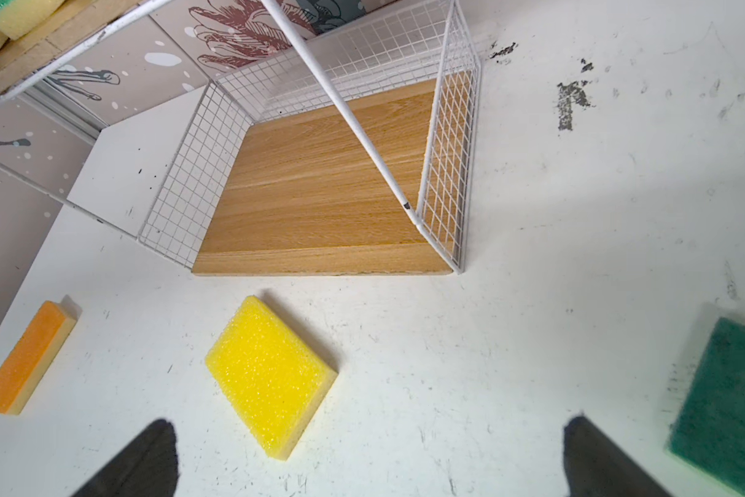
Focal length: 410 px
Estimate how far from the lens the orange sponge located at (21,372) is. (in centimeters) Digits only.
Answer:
51.1
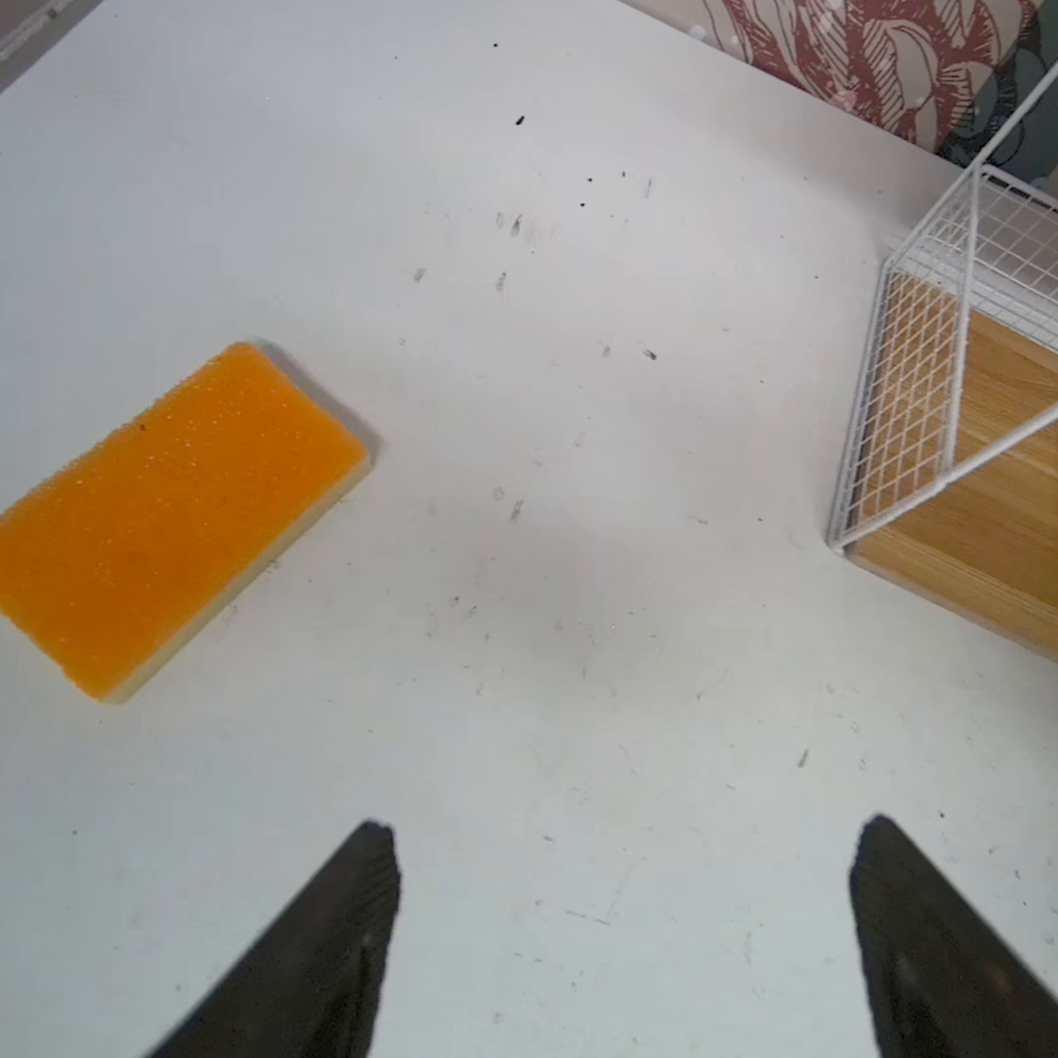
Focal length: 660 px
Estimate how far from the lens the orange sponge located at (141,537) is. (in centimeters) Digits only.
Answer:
22.9
